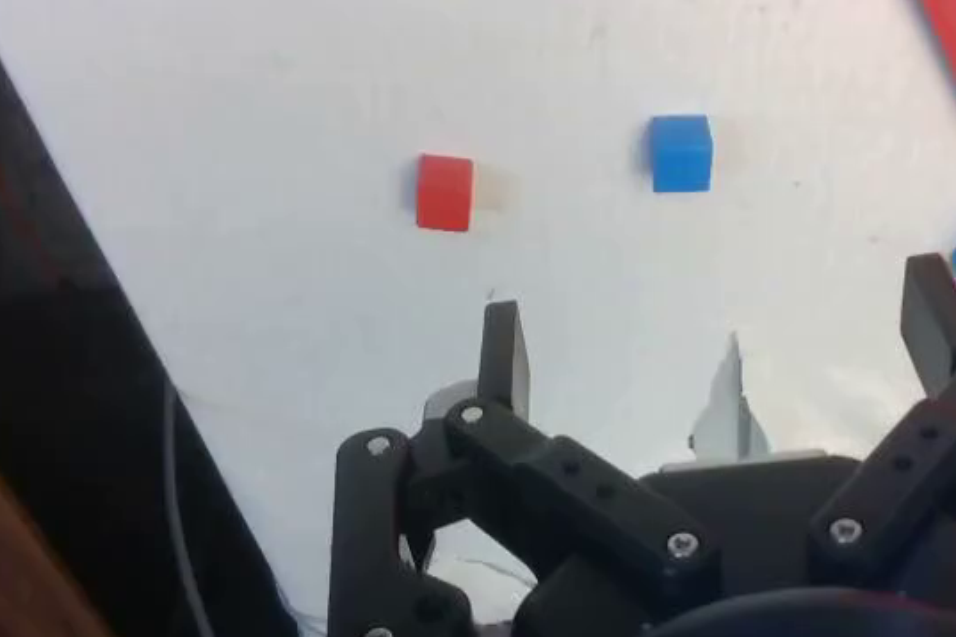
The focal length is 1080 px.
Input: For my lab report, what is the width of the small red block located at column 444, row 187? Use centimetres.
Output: 2.9 cm
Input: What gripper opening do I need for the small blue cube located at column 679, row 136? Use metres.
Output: 0.031 m
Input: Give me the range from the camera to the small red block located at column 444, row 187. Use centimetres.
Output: 57.9 cm
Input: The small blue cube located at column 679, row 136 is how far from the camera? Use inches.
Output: 22.1 in
